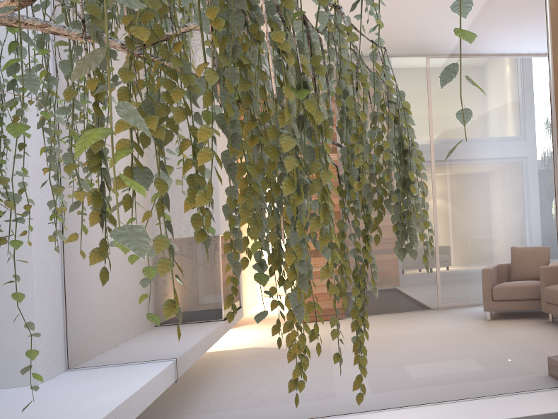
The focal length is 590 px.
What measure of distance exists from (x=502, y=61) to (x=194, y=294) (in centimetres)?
206

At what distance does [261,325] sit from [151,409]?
0.65 meters

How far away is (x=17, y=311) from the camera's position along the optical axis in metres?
2.98

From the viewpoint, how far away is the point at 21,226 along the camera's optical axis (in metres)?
3.00

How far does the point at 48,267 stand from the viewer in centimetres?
313

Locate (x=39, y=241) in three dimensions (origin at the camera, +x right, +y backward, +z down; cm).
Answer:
(-103, -306, 15)

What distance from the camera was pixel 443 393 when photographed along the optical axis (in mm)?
3108

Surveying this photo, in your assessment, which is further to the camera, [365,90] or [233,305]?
[233,305]

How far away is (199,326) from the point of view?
3217mm

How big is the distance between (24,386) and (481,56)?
2.71 m

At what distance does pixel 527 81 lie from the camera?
317cm

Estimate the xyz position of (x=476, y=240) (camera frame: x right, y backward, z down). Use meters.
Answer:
(1.07, -3.14, 0.17)

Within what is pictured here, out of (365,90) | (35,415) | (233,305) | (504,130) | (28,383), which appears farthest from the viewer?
(504,130)

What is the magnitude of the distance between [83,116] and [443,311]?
83.2 inches

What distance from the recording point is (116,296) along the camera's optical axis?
325cm

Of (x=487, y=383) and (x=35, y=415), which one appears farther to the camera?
(x=487, y=383)

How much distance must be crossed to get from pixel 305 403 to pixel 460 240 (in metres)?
1.18

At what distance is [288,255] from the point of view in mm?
1076

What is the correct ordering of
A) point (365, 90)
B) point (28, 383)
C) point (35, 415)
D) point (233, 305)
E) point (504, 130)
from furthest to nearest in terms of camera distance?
point (504, 130)
point (28, 383)
point (35, 415)
point (233, 305)
point (365, 90)

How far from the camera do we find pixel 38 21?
1.16 metres

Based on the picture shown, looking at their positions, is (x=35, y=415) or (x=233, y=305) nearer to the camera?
(x=233, y=305)

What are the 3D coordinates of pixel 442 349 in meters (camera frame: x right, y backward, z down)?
(0.88, -3.12, 0.76)

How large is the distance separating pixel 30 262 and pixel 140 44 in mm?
1998
